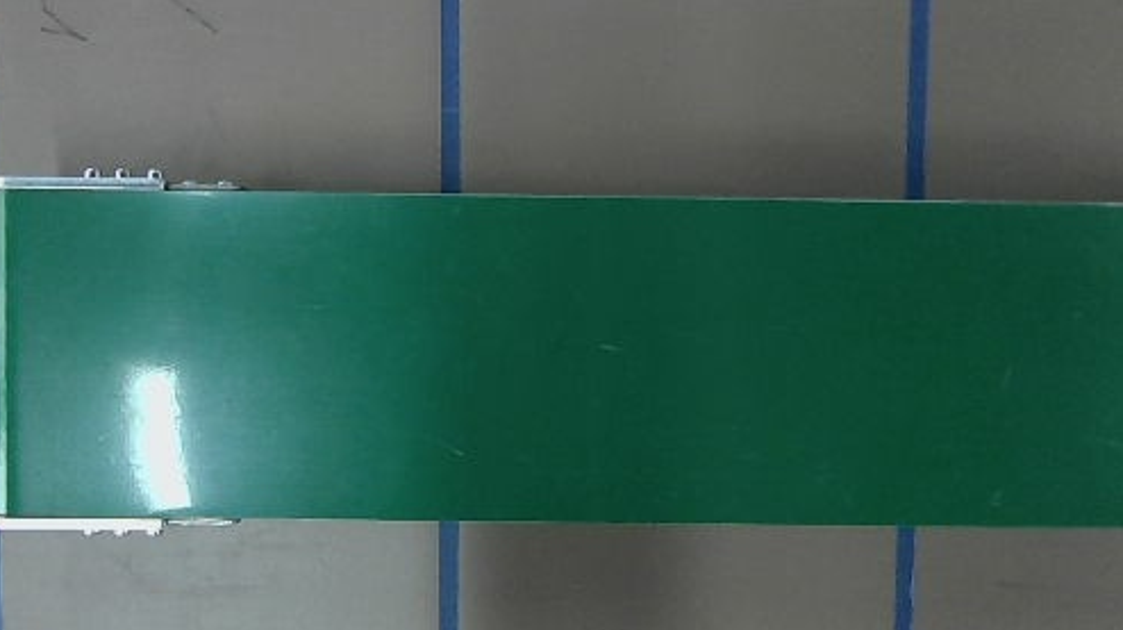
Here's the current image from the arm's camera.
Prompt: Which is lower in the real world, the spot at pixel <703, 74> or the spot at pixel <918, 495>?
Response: the spot at pixel <703, 74>

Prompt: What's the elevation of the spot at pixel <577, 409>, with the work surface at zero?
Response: approximately 0.069 m

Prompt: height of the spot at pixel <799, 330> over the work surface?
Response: approximately 0.069 m

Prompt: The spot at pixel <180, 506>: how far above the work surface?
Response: approximately 0.069 m

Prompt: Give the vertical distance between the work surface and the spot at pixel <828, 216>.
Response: approximately 0.069 m

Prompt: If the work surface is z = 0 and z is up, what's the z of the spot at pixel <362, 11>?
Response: approximately 0.000 m

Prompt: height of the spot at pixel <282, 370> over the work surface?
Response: approximately 0.069 m

